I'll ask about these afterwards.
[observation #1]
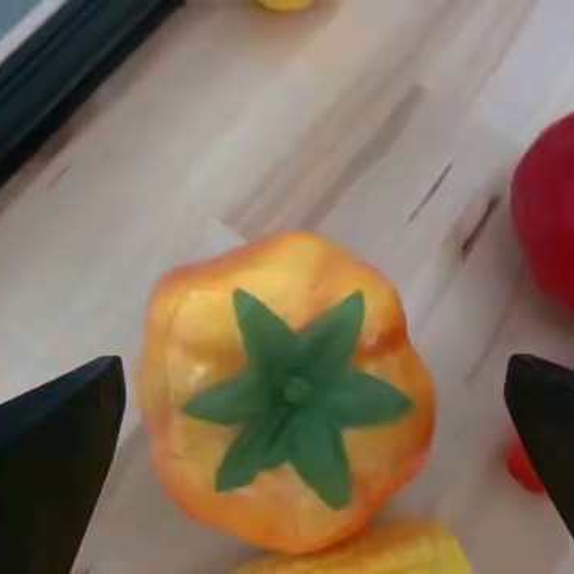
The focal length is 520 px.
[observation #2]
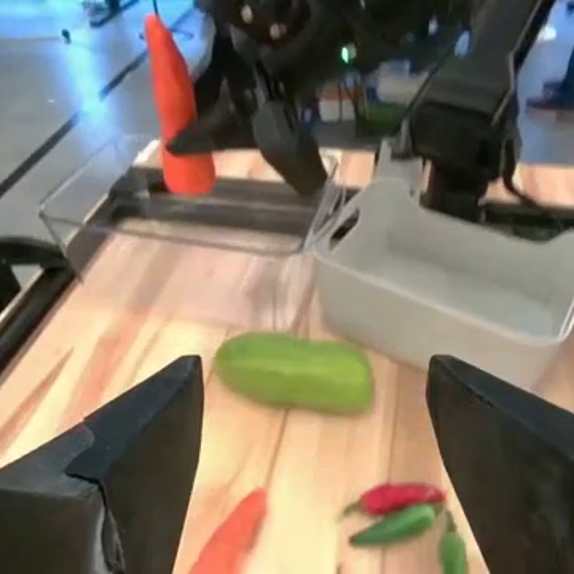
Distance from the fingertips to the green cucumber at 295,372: 10.5 inches.
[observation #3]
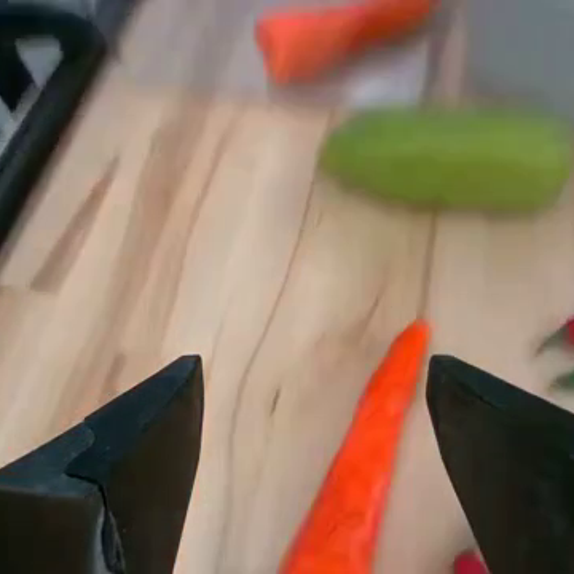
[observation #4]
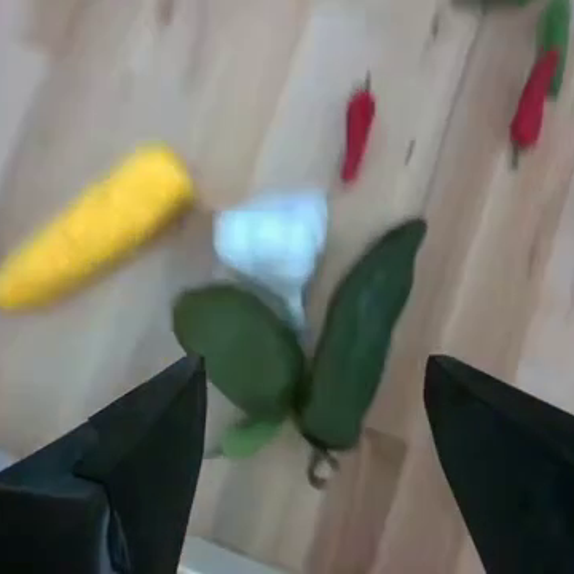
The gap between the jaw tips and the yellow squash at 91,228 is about 7.1 inches.
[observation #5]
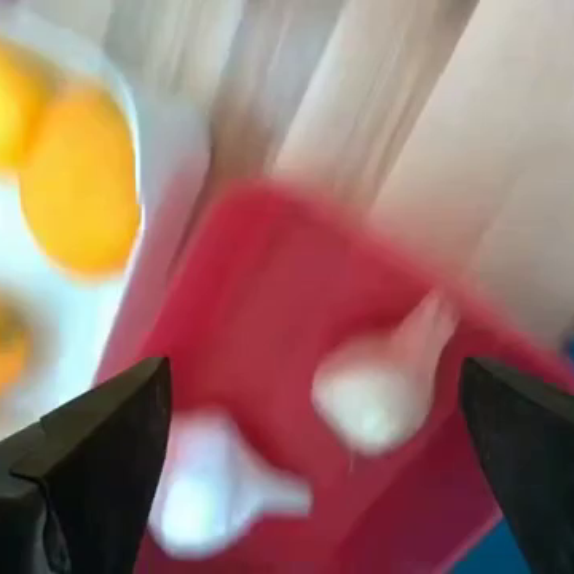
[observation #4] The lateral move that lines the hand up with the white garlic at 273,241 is 0.3 inches to the left.
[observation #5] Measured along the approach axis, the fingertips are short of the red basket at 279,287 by 4.6 inches.
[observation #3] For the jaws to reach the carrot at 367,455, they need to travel 1.1 inches to the right, 2.9 inches down and 2.8 inches forward.
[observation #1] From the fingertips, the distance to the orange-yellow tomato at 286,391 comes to 0.3 inches.
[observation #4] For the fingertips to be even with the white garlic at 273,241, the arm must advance 5.3 inches.
